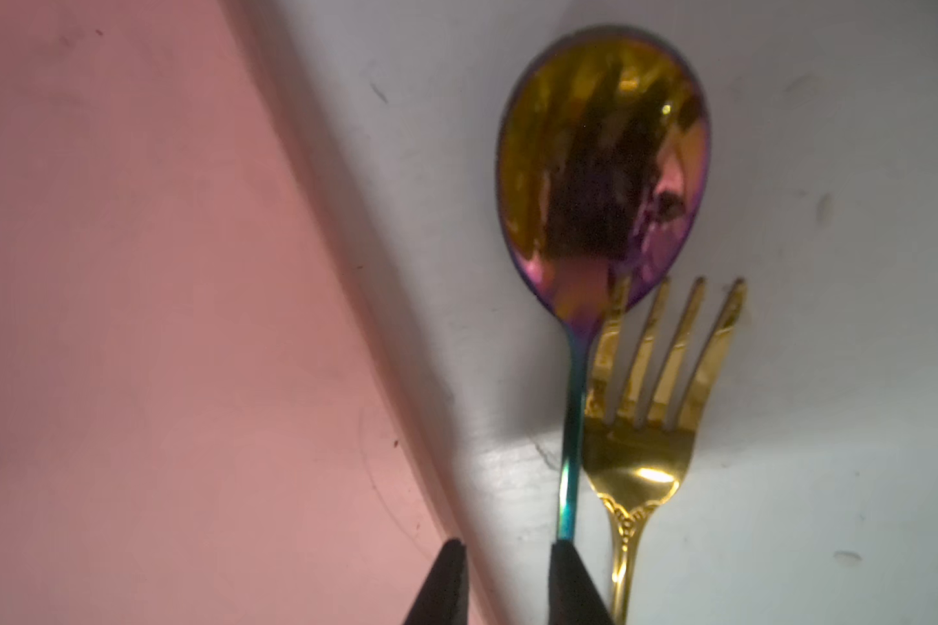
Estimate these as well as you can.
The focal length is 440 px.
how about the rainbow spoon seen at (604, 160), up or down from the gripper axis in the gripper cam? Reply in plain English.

I'd say up.

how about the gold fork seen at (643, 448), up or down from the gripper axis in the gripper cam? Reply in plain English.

I'd say up.

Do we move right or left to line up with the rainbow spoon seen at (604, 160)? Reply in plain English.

I'm going with right.

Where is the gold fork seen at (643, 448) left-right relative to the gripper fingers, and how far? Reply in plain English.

3.3 cm to the right, roughly.

